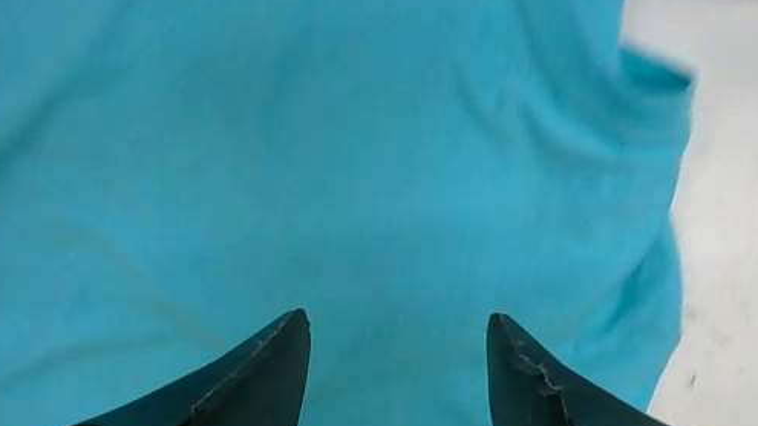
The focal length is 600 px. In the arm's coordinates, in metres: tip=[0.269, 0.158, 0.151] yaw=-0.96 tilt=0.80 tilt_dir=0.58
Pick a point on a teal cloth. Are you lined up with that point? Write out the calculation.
Teal cloth: at (228, 106)
Going straight down, the gripper lands at: (399, 271)
Offset right in the image ≈ -0.078 m
Offset up in the image ≈ 0.075 m
Image right, in the arm's axes = (cos(yaw), sin(yaw)) = (cos(-0.96), sin(-0.96)) = (0.574, -0.819)
Image up, in the arm's axes = (-sin(yaw), cos(yaw)) = (0.819, 0.574)
Move = offset right × image right + offset up × image up = -0.078 × (0.574, -0.819) + 0.075 × (0.819, 0.574) = (0.017, 0.107) m
Target = tip + move = (0.269, 0.158) + (0.017, 0.107) = (0.286, 0.265) m
Length of the move = √(0.017² + 0.107²) = 0.108 m
Lined up (within 0.02 m)? 0.108 ≥ 0.02, so no
